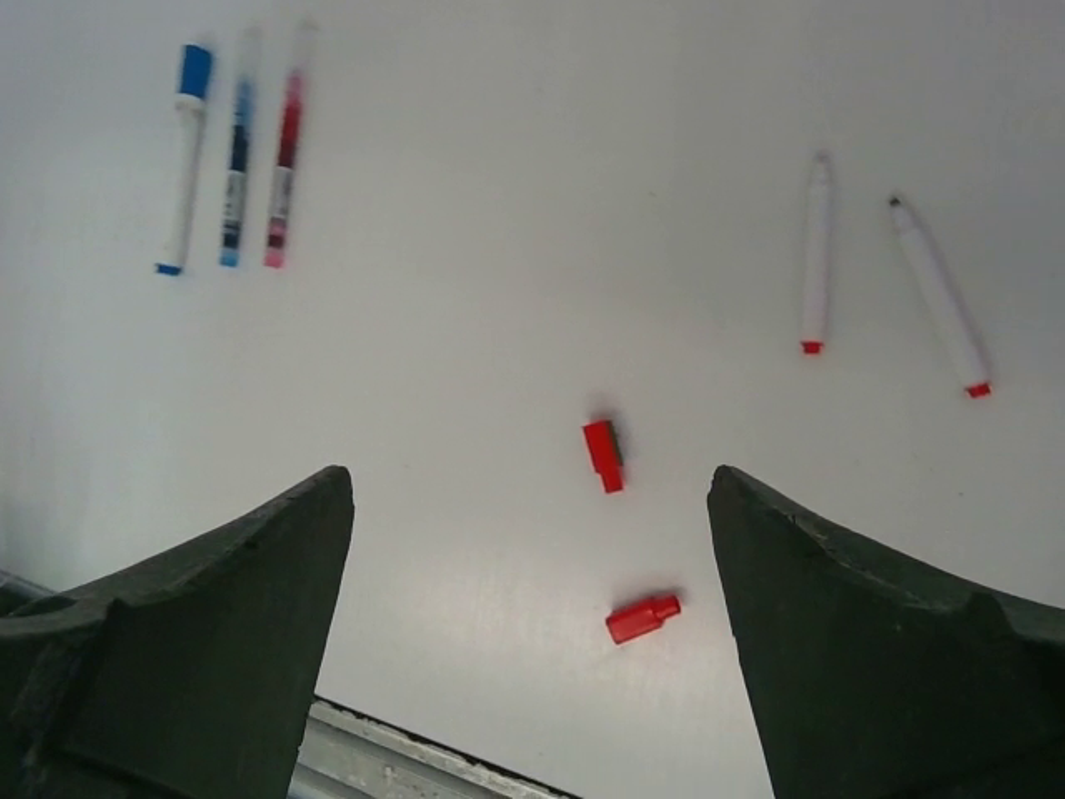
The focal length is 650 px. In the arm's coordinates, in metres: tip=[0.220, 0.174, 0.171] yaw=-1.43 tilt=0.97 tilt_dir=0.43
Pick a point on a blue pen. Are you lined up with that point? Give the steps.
Blue pen: pixel (250, 42)
Where the gripper would land, going straight down: (666, 441)
Error right in the image ≈ -0.255 m
Error up in the image ≈ 0.244 m
Image right, in the arm's axes = (cos(yaw), sin(yaw)) = (cos(-1.43), sin(-1.43)) = (0.140, -0.990)
Image up, in the arm's axes = (-sin(yaw), cos(yaw)) = (0.990, 0.140)
Move = error right * image right + error up * image up = -0.255 * (0.140, -0.990) + 0.244 * (0.990, 0.140) = (0.206, 0.287) m
New position = tip + move = (0.220, 0.174) + (0.206, 0.287) = (0.426, 0.461) m
Distance to move = sqrt(0.206^2 + 0.287^2) = 0.353 m
Lined up (within 0.02 m)? 0.353 >= 0.02, so no
